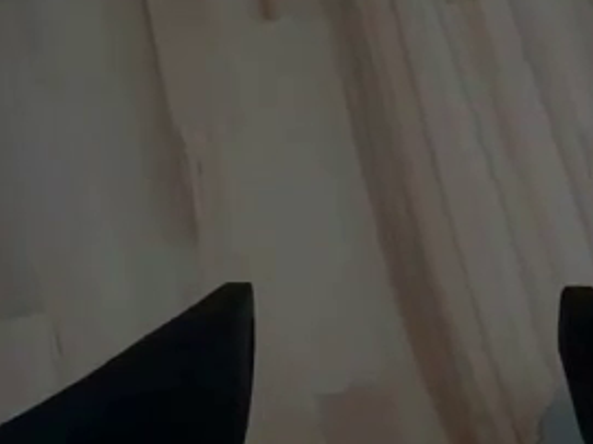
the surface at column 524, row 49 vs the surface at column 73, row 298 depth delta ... 8.1 cm
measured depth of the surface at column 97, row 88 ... 44.8 cm
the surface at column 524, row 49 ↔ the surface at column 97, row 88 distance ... 29.8 cm
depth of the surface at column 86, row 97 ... 44.6 cm
